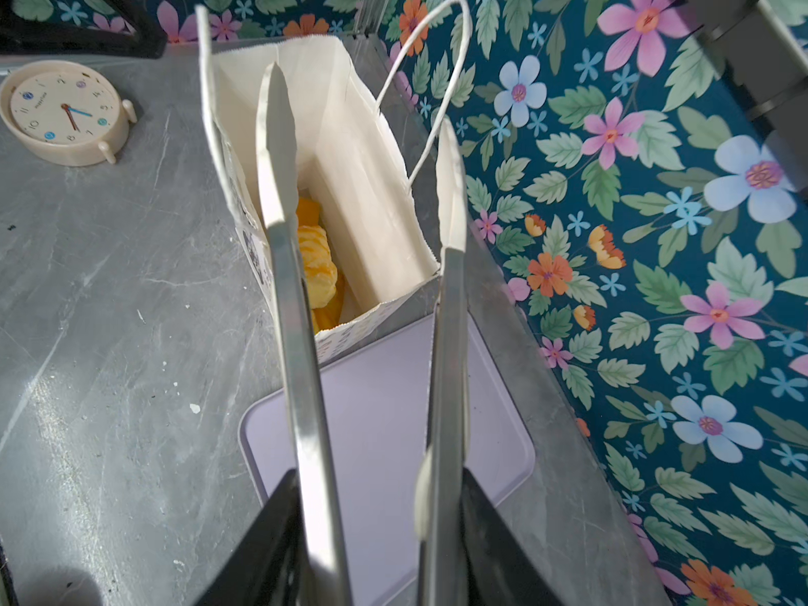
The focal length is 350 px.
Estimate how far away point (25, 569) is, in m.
0.334
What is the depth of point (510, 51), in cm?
50.9
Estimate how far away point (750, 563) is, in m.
0.461
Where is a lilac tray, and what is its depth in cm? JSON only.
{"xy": [377, 382], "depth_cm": 49.5}
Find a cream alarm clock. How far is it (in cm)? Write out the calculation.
Position in the image: (66, 113)
Edges: (41, 157), (86, 67)
Span in pixels = sqrt((86 - 41)^2 + (157 - 67)^2) = 101 px
True span: about 13.0 cm
Distance = focal length * true span / span in pixels = 350 * 13.0 / 101 = 45.0 cm
